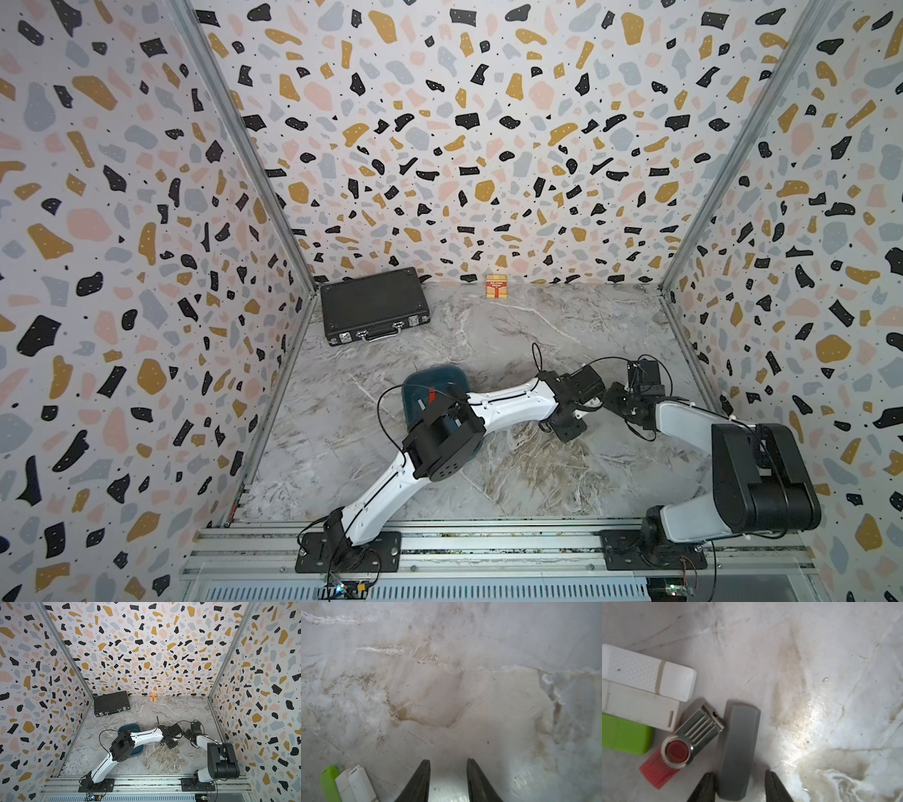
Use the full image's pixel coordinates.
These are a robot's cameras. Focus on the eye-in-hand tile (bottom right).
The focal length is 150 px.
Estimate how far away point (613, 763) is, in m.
0.088
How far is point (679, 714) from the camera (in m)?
0.082
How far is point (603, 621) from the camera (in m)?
0.080
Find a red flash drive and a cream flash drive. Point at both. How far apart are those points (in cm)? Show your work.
Red flash drive: at (658, 771), depth ≈ 8.2 cm
Cream flash drive: at (628, 702), depth ≈ 7.7 cm
Gap across the image ≈ 3.8 cm
Depth gap = 8.2 - 7.7 = 0.5 cm
Distance = √(gap across the image² + depth gap²) = √(3.8² + 0.5²) = 3.8 cm
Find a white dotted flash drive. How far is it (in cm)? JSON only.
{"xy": [640, 669], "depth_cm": 7.6}
